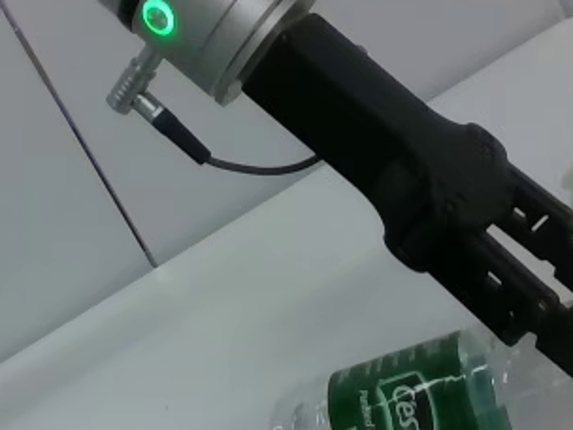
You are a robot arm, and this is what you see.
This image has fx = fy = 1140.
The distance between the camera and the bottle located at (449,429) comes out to 16 in.
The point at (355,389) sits 17 in from the camera.
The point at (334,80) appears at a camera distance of 15 in.
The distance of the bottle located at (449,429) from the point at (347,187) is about 18 in.
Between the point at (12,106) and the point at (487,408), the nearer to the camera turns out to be the point at (487,408).
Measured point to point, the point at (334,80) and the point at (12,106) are 20 in apart.
